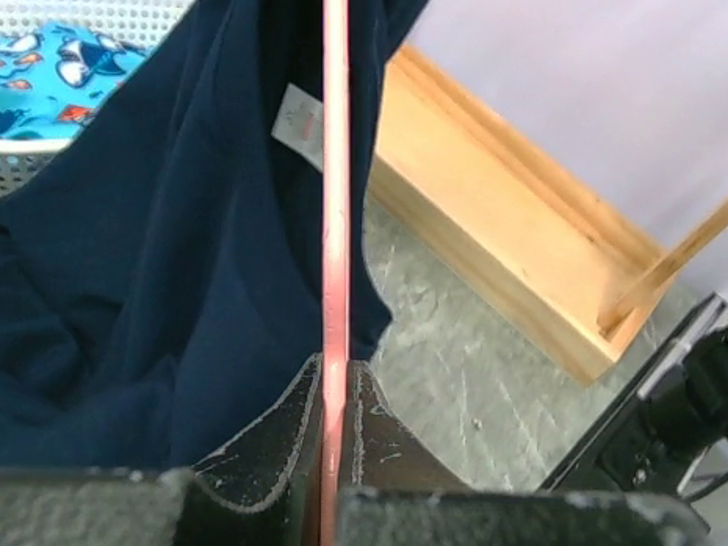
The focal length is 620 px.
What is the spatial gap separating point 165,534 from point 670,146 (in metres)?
0.865

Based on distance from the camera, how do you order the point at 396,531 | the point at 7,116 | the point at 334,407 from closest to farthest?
1. the point at 396,531
2. the point at 334,407
3. the point at 7,116

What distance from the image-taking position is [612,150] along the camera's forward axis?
83.0 cm

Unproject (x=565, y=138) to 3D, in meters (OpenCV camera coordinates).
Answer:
(0.286, -0.190, 0.870)

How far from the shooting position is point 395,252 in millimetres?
638

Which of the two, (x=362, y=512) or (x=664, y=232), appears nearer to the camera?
(x=362, y=512)

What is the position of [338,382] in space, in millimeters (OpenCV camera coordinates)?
(-5, 22, 120)

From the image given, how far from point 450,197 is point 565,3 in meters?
0.320

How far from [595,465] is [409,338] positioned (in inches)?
8.02

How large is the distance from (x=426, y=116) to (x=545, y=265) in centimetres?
26.1

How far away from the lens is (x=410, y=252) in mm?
647

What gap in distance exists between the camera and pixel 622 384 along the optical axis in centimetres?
63.4

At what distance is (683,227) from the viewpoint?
0.803 metres

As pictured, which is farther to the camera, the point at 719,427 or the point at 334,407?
the point at 719,427

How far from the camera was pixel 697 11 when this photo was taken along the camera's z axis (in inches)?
28.04

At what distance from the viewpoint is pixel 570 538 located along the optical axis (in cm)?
3.1

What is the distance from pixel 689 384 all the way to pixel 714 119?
36.2 cm

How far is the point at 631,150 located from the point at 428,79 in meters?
0.288

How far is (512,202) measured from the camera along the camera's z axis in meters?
0.765

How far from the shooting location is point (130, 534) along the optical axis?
0.031 meters

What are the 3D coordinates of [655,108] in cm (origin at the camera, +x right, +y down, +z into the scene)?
(36.9, -20.8, 77.8)

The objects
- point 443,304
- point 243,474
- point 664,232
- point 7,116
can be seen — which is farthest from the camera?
point 664,232

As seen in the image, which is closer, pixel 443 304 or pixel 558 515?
pixel 558 515
